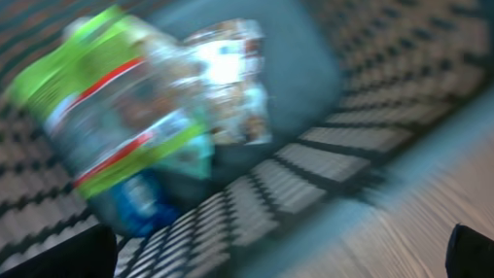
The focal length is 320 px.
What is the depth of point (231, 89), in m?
0.391
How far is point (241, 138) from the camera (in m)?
0.406
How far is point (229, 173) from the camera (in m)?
0.394
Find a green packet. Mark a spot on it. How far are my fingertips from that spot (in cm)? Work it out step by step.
Where the fingertips would meet: pixel (277, 242), depth ≈ 9.5 cm
Green packet: pixel (92, 91), depth ≈ 33.9 cm
Ahead = object depth - fingertip depth = 33.9 - 9.5 = 24.4 cm
Right of the fingertips ≈ -20.2 cm
Down from the fingertips ≈ -7.6 cm
Straight-line distance = √(ahead² + right² + down²) = √(24.4² + (-20.2)² + (-7.6)²) = 32.6 cm
